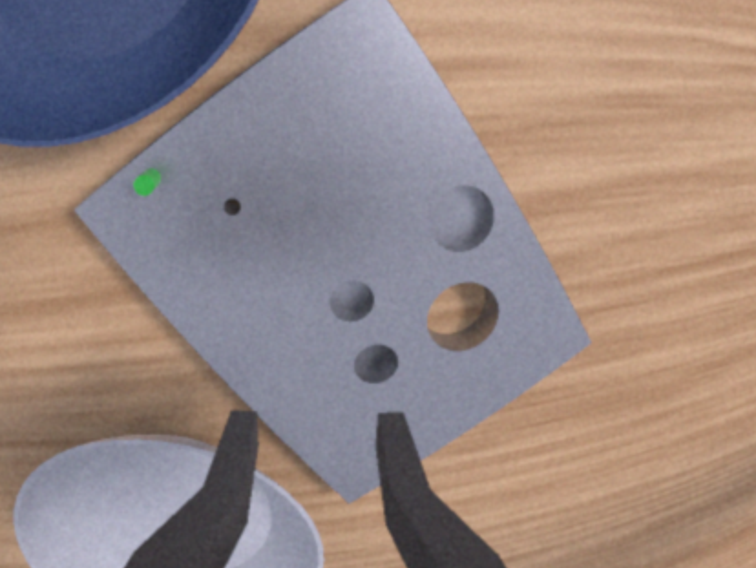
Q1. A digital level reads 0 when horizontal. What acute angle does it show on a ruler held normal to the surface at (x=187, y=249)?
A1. 90 deg

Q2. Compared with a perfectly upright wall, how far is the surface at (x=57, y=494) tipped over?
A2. 35 deg

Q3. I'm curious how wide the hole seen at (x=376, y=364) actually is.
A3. 1.5 centimeters

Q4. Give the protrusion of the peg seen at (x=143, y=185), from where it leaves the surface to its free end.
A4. 1.0 centimeters

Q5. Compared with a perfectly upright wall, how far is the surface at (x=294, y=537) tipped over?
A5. 34 deg

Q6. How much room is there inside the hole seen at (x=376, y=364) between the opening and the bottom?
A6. 1.2 centimeters

